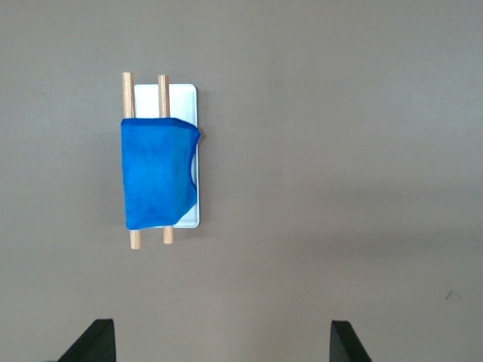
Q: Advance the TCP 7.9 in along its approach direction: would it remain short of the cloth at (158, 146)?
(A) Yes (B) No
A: (A) Yes
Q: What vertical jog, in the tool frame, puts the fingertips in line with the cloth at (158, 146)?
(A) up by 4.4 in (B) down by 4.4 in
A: (A) up by 4.4 in
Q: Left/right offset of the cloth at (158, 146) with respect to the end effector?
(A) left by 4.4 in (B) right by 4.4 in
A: (A) left by 4.4 in
